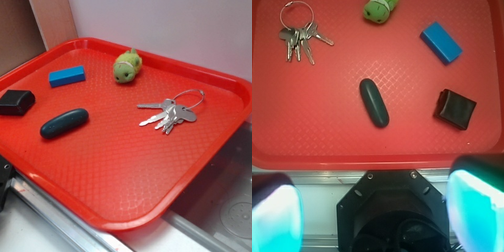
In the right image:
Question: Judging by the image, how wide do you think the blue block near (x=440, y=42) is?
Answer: The span of the blue block near (x=440, y=42) from edge to edge is 33 millimetres.

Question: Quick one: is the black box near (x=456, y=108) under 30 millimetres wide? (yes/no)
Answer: No

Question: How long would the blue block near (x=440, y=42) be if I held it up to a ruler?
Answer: The real-world length of the blue block near (x=440, y=42) comes to approximately 59 millimetres.

